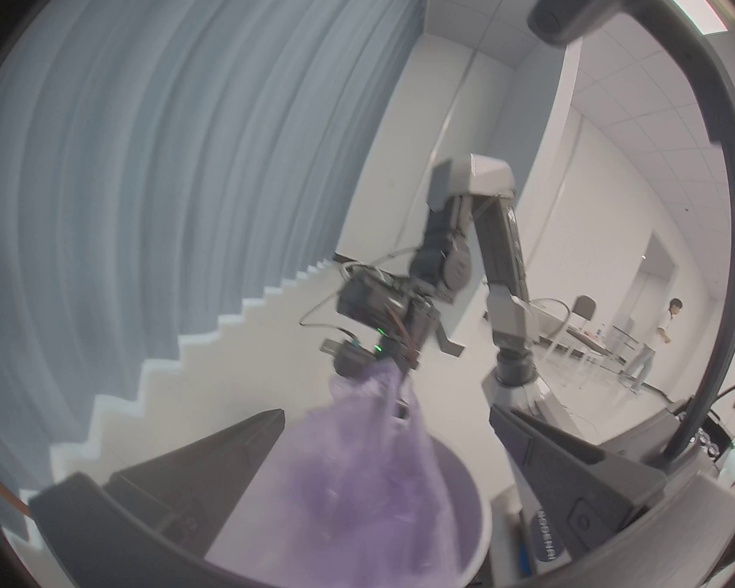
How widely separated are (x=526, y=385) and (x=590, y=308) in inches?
85.75

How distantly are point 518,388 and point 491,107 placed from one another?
258.9 centimetres

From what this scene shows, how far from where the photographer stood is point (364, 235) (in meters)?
2.284

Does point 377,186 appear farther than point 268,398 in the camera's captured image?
Yes

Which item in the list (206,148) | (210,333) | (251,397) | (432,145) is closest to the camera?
(206,148)

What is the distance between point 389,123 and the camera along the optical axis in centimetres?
188.0

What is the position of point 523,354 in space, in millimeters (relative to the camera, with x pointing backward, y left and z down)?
(-377, -310, 120)

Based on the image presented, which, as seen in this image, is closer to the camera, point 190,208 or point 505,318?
point 505,318

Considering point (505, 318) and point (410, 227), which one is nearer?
point (505, 318)

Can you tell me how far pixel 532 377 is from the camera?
38.3 cm

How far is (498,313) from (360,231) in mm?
2036

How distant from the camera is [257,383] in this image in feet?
2.219

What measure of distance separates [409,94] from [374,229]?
144.6 cm

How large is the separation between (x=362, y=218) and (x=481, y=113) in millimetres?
1641

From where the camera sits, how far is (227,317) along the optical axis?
90.0cm

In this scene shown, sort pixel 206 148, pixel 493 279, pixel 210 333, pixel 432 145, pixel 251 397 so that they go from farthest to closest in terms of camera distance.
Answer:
pixel 432 145 → pixel 210 333 → pixel 251 397 → pixel 206 148 → pixel 493 279

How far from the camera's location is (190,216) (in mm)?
516

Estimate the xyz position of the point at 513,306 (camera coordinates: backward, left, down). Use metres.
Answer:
(-0.347, -0.257, 0.022)

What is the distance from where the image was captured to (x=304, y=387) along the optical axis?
738mm

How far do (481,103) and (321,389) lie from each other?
2736mm

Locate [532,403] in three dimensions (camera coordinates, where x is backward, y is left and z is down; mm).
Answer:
(-360, -336, 226)

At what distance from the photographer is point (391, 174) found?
6.758 ft

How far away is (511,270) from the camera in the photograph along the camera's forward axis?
333 millimetres
